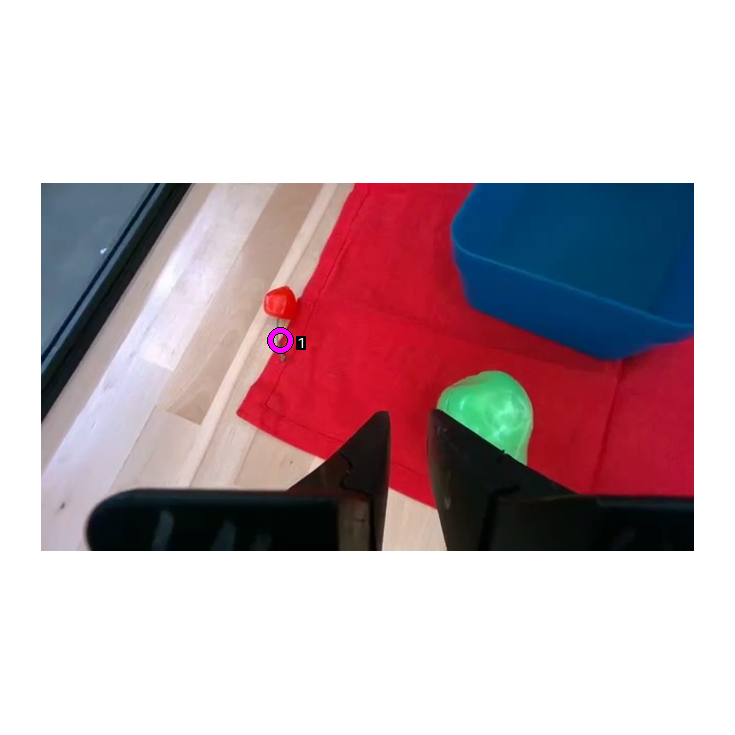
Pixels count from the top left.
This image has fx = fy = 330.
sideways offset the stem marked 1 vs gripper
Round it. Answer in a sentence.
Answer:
To be in line with the stem marked 1, the fingertips should slide 0.08 m to the left.
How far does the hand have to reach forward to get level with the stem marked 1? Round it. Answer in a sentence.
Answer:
Looking down the gripper's axis, the fingertips are behind the stem marked 1 by 0.14 m.
